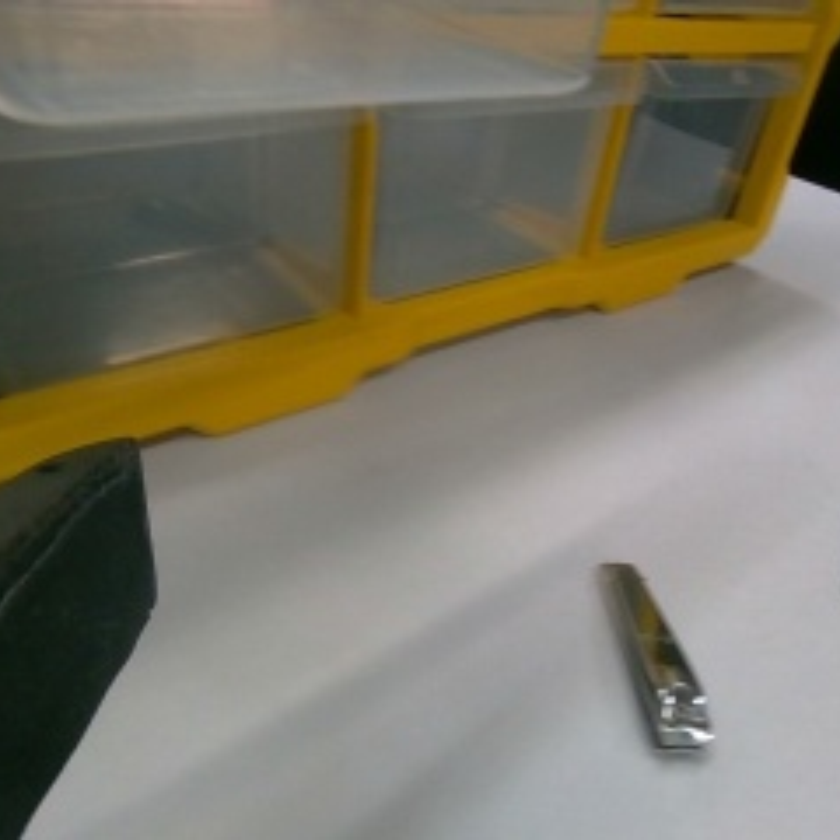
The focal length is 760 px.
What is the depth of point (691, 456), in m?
0.260
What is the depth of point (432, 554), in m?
0.208
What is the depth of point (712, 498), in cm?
24.2
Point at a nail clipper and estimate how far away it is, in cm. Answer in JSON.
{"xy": [659, 652], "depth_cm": 17.9}
